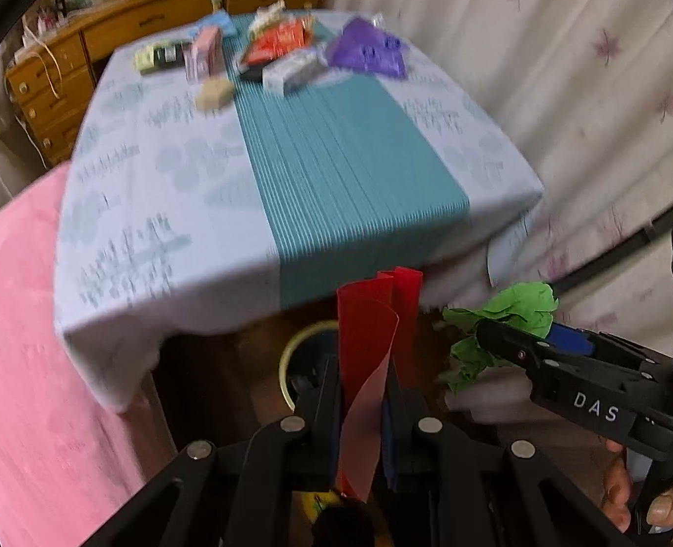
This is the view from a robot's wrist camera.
Say how far the surface at (284, 238) is from the surface at (322, 146). I need it in inches. Answer in JSON.
Answer:
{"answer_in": 5.2}
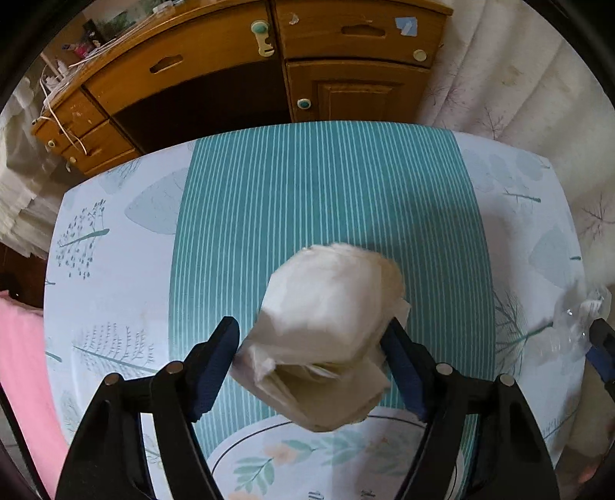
Say how far the surface at (358, 386) is from the surface at (236, 175). I need it in inches. Answer in JSON.
Answer:
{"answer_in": 6.1}
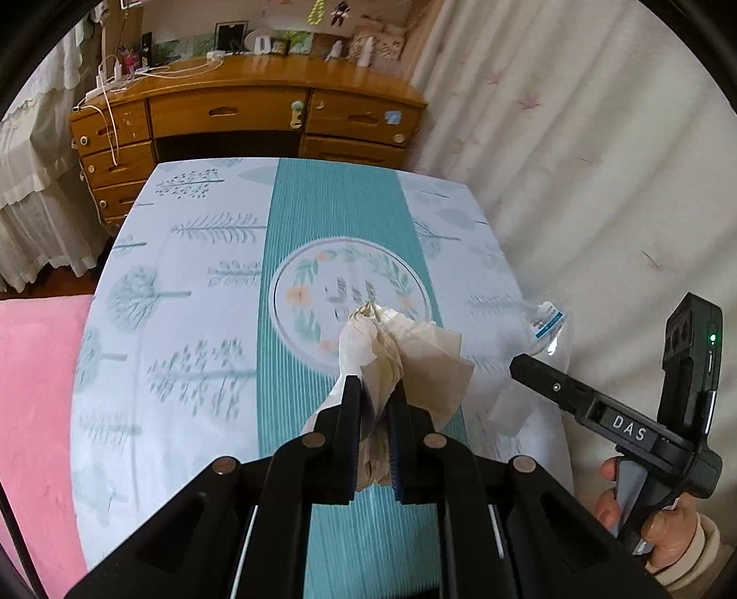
Say how far the surface at (544, 284) is from the surface at (224, 358). I need it in inches. Answer in JSON.
Answer:
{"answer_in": 19.1}
